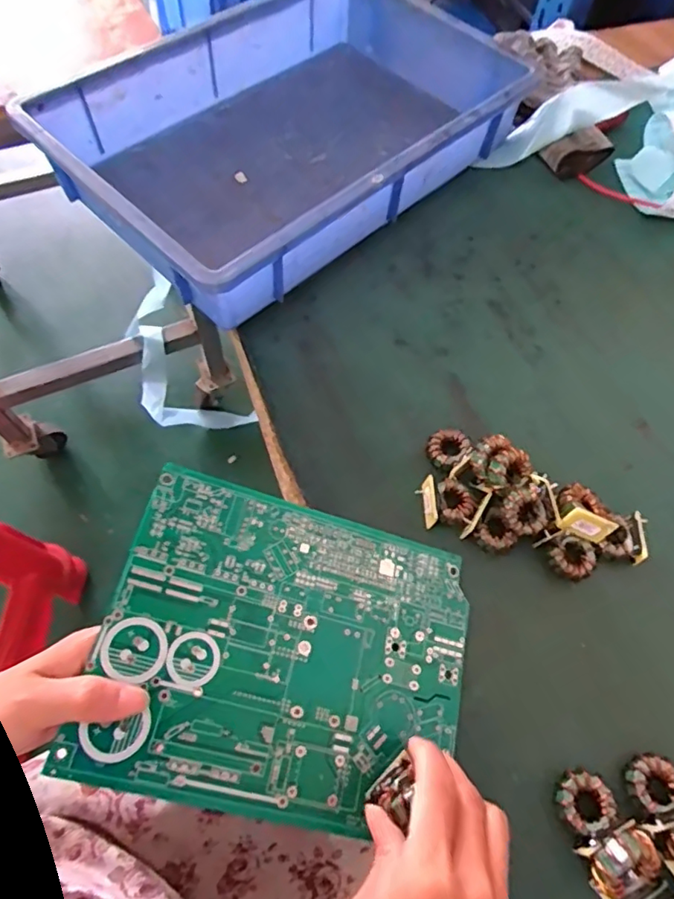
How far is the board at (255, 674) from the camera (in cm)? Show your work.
Edge pixels: (104, 617), (457, 731)
True span: about 22.7 cm
Span in the image = sqrt((457 - 104)^2 + (731 - 617)^2) = 371 px
Focal length: about 550 px
Distance = focal length * true span / span in the image = 550 * 22.7 / 371 = 33.7 cm
